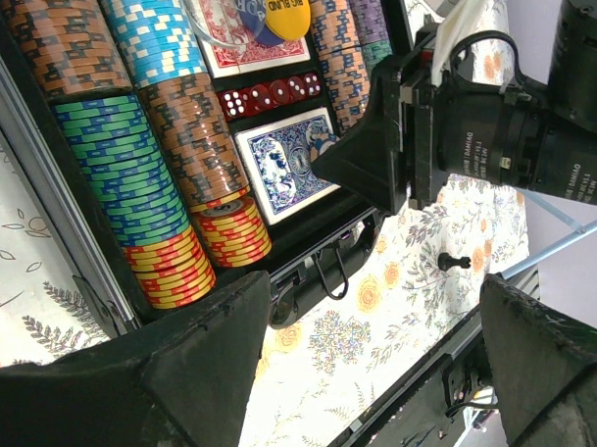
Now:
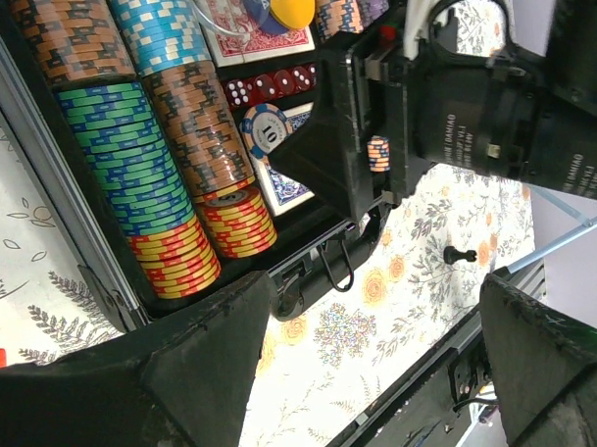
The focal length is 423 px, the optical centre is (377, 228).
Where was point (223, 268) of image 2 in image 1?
[218, 277]
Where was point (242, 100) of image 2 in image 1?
[238, 110]
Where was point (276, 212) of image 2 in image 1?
[271, 221]
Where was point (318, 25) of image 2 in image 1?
[313, 36]
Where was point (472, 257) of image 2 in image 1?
[466, 263]
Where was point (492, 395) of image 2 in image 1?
[487, 399]
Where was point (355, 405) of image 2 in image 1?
[349, 412]
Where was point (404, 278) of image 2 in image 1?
[398, 285]
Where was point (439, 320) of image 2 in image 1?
[433, 326]
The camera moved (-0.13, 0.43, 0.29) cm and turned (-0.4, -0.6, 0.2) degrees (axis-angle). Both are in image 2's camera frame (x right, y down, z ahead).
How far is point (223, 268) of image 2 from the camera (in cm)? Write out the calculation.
Same point in image 1: (218, 277)
Lens distortion: small
With the camera's turn undone = (218, 277) rotated by (0.4, 0.6, -0.2) degrees = (223, 274)
Parallax in y = 274 - 268 = 6 px, too small to triangulate
Depth by eye ≈ 24.5 cm
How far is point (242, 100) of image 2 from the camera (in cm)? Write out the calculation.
Same point in image 1: (238, 110)
Lens distortion: small
With the camera's turn undone = (238, 110) rotated by (0.4, 0.6, -0.2) degrees = (242, 108)
Parallax in y = 108 - 100 = 8 px, too small to triangulate
Depth by eye ≈ 27.2 cm
